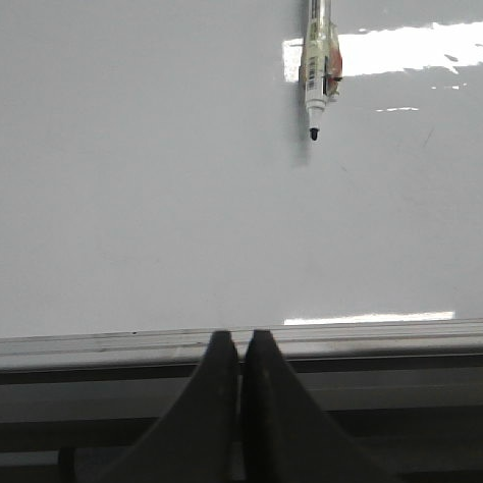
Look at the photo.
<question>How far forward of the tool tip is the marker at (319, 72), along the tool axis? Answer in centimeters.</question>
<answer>Roughly 25.3 centimeters.</answer>
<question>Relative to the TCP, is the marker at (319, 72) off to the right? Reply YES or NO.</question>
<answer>YES.</answer>
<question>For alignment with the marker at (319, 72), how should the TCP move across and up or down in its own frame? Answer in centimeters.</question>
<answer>Right: 5.6 centimeters, then up: 4.8 centimeters.</answer>
